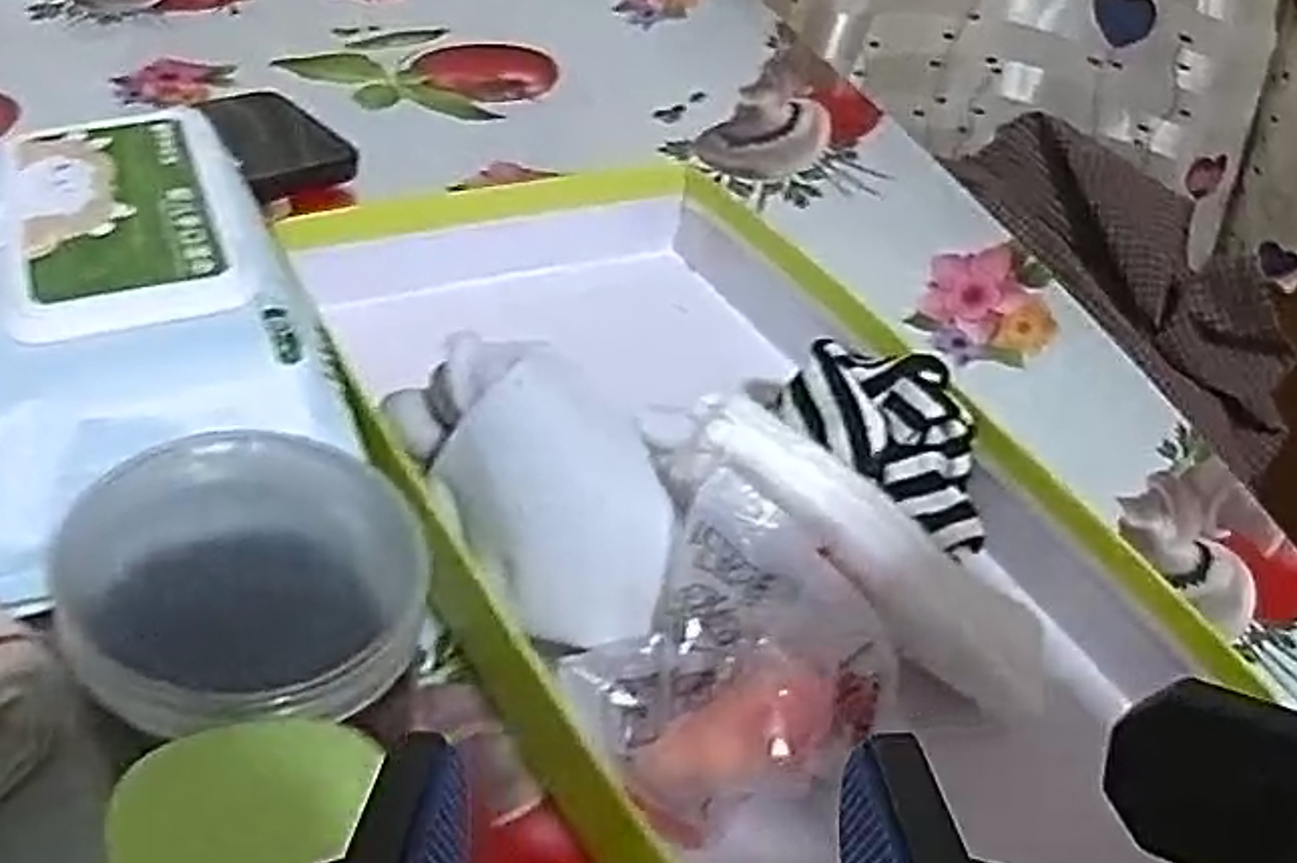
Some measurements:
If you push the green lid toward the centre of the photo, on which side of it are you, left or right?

Left.

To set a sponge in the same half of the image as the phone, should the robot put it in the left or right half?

Left.

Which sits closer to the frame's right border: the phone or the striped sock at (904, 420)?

The striped sock.

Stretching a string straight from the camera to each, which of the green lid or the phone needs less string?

The green lid.

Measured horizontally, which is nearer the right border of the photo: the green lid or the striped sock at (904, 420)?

The striped sock.

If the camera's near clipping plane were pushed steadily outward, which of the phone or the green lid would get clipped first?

The green lid.

